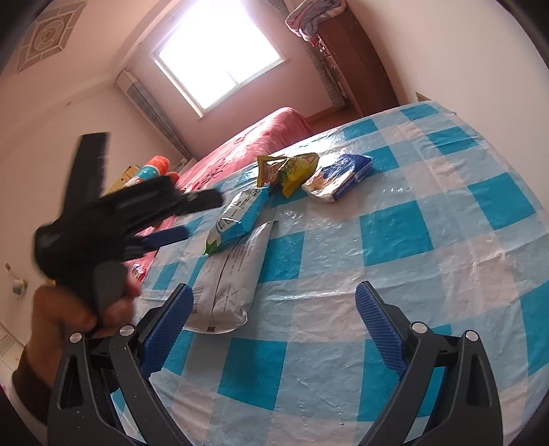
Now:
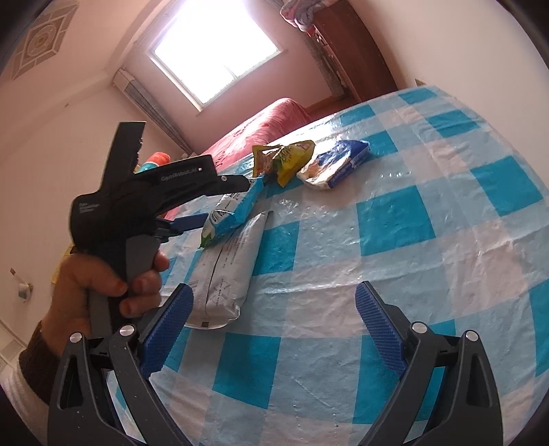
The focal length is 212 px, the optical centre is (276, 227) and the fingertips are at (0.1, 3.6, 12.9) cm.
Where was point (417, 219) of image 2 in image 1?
[416, 232]
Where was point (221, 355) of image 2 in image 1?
[227, 359]
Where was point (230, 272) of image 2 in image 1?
[237, 278]
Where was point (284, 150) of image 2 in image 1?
[290, 161]
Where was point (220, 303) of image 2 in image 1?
[227, 309]
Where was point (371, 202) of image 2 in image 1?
[374, 216]
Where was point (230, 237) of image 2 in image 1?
[236, 245]
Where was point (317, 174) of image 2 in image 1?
[322, 187]
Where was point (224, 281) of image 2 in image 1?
[231, 287]
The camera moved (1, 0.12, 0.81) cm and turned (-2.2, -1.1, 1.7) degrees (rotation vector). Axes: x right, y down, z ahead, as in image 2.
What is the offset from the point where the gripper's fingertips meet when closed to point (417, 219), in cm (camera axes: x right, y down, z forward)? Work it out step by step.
In image 1: (416, 232)
Lens distortion: too large to triangulate
Estimated depth ≈ 13.0 cm
Right of the camera ≈ 10.3 cm
Down from the camera ≈ -0.6 cm
Offset = (right, down, depth) − fingertips = (10.3, -0.6, 13.0) − (0.1, 3.6, 12.9) = (10.2, -4.2, 0.1) cm
Is that point where the fingertips would close? no
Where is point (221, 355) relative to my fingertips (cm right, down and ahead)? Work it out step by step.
In image 1: (227, 359)
Lens distortion: too large to triangulate
Estimated depth ≈ 15.0 cm
Right of the camera ≈ -4.6 cm
Down from the camera ≈ 10.8 cm
Offset = (right, down, depth) − fingertips = (-4.6, 10.8, 15.0) − (0.1, 3.6, 12.9) = (-4.7, 7.2, 2.1) cm
Is that point where the fingertips would close? no
